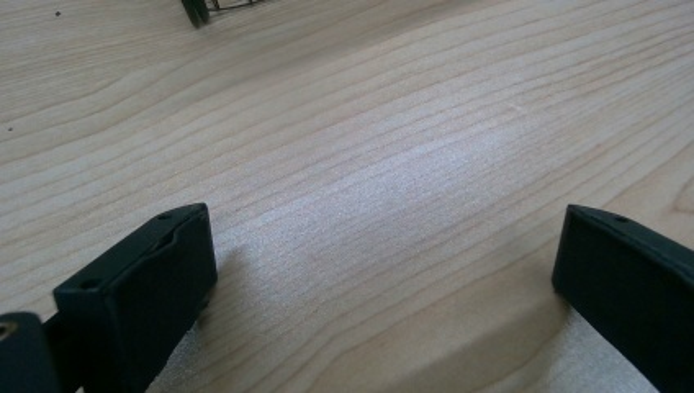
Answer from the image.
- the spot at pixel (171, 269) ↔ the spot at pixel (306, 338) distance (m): 0.039
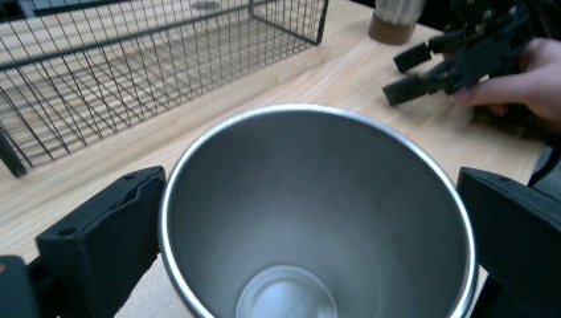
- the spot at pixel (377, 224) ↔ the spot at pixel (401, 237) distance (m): 0.013
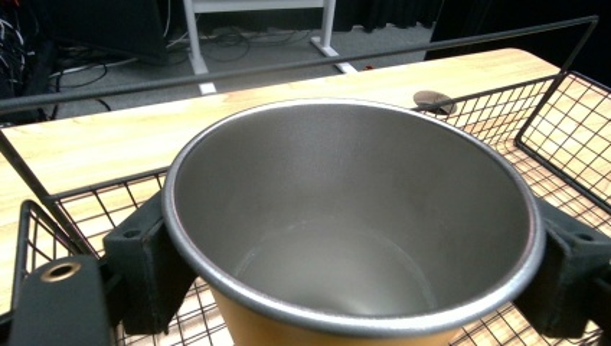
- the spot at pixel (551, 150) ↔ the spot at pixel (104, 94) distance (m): 0.371
